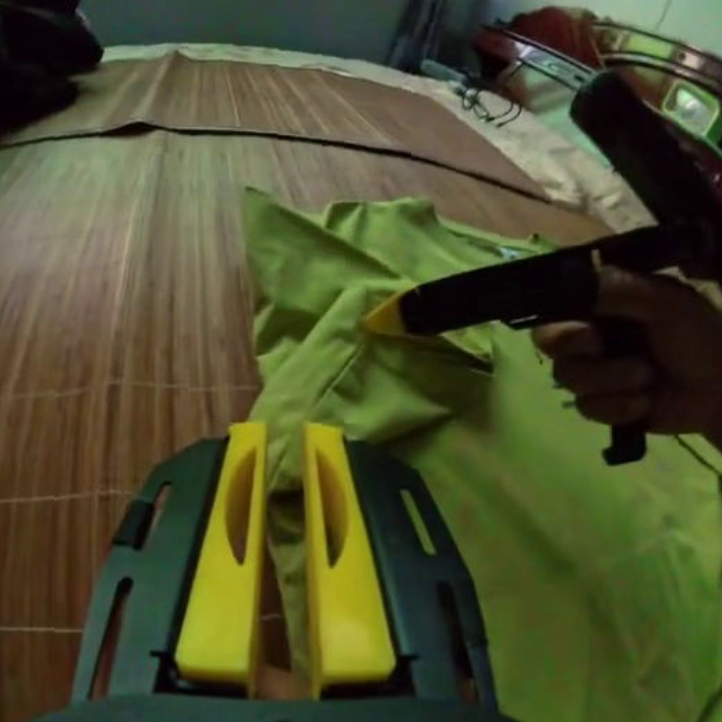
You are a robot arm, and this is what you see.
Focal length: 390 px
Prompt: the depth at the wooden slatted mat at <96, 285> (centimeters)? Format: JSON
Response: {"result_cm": 31.5}

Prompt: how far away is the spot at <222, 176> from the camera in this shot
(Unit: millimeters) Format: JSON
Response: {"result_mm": 502}

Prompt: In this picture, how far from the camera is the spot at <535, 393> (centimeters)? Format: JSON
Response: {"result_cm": 40.6}

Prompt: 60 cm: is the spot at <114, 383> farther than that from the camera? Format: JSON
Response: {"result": false}

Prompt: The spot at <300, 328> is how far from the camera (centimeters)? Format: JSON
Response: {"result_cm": 33.5}

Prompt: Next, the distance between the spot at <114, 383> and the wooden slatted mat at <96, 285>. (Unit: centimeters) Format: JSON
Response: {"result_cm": 12.4}

